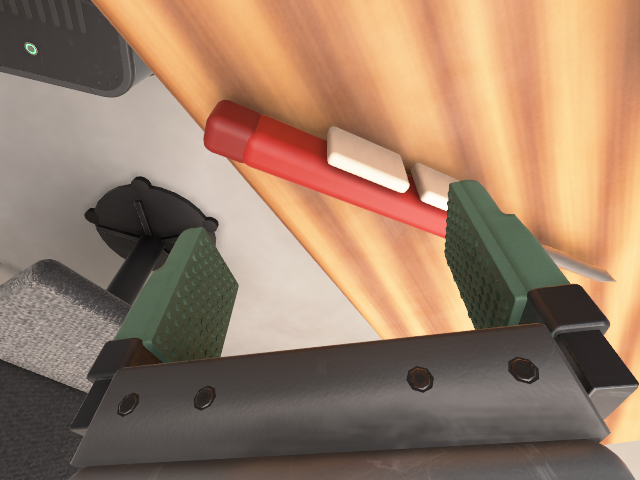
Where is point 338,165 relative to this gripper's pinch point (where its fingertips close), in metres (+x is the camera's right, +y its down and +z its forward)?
(0.006, -0.040, 0.035)

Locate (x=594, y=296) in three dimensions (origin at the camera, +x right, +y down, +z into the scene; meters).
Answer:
(0.261, 0.054, 0.297)

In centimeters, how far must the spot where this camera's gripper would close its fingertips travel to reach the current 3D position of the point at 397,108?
10.1

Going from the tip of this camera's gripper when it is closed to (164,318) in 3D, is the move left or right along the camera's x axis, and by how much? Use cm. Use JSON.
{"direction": "left", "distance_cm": 5.1}

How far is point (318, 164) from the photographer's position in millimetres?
170

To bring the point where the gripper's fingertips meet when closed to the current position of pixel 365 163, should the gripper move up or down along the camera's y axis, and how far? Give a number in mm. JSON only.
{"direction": "up", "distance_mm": 42}

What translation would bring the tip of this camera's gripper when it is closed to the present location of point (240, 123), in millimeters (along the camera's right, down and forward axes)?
(-44, -60, 29)

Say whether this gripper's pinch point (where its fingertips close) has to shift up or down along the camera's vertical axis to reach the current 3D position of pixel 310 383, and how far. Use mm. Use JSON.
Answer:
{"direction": "down", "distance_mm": 28}

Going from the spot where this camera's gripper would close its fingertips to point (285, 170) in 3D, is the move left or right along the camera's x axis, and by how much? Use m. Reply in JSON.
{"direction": "left", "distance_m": 0.022}

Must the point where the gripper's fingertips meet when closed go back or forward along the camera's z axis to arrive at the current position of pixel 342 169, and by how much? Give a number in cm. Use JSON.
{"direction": "forward", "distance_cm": 3.8}

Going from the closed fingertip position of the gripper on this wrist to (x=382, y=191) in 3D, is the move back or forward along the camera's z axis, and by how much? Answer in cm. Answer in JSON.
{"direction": "forward", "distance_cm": 4.9}

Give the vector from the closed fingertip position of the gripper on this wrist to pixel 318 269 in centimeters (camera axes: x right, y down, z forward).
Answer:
(-1.0, 12.8, 122.6)

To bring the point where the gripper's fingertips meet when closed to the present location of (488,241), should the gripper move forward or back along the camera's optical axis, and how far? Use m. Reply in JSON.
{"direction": "back", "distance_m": 0.044}

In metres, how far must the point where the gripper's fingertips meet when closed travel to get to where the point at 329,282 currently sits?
1.30

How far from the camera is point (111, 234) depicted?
1189 mm

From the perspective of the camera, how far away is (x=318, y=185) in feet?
0.58

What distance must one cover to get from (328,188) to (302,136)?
0.03 m

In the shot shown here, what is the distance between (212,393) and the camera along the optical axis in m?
0.06

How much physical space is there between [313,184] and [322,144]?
0.03 meters

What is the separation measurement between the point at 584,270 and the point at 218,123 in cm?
27.9
